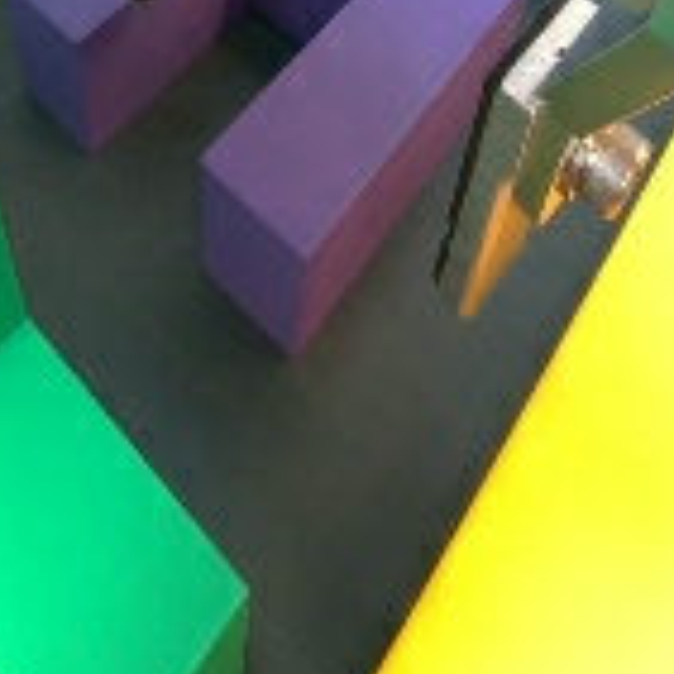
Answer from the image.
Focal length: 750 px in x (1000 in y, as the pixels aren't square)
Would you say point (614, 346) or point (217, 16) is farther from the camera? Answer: Point (217, 16) is farther.
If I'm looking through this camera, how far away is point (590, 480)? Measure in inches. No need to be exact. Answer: About 5 inches.
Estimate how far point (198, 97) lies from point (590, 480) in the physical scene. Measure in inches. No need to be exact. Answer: Close to 5 inches.
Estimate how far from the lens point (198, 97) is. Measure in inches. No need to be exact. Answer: Somewhere near 8 inches.
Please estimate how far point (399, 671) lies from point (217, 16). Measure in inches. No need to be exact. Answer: The distance is about 6 inches.
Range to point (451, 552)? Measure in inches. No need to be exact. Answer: Roughly 5 inches from the viewpoint.
